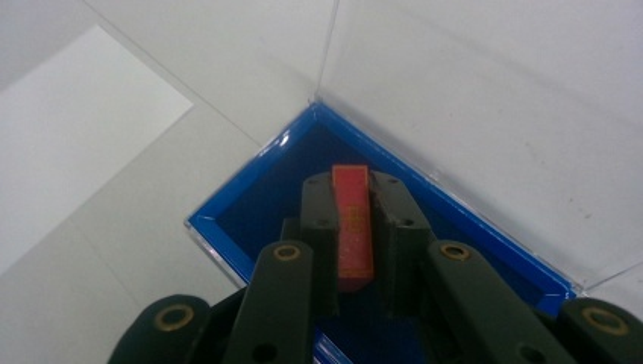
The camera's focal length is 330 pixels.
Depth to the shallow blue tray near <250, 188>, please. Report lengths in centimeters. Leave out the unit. 14.6
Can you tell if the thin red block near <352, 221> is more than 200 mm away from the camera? no
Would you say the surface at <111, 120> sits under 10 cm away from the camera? no
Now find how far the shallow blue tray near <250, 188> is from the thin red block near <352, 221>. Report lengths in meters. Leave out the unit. 0.065
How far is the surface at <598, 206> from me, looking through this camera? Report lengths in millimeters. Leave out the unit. 147
